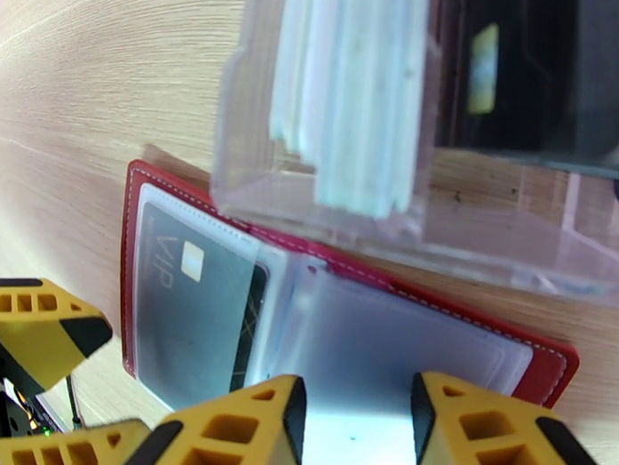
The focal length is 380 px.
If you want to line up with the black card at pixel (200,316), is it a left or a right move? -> left
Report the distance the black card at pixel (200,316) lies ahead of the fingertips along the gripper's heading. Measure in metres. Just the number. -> 0.023
